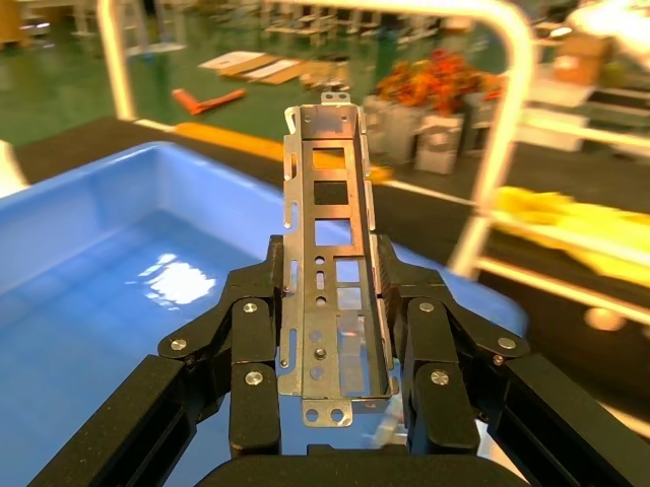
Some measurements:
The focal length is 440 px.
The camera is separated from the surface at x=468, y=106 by 125.3 cm.
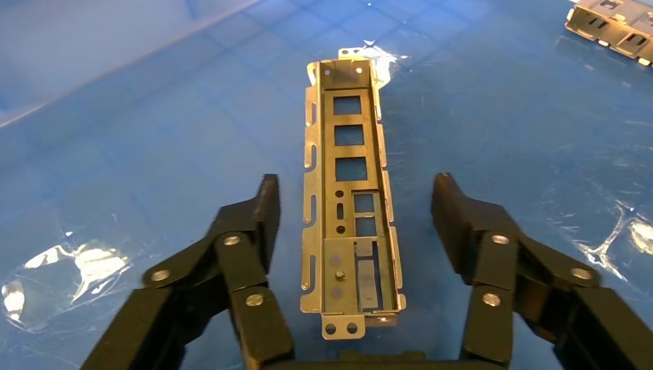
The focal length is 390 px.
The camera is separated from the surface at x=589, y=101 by 20.6 cm.
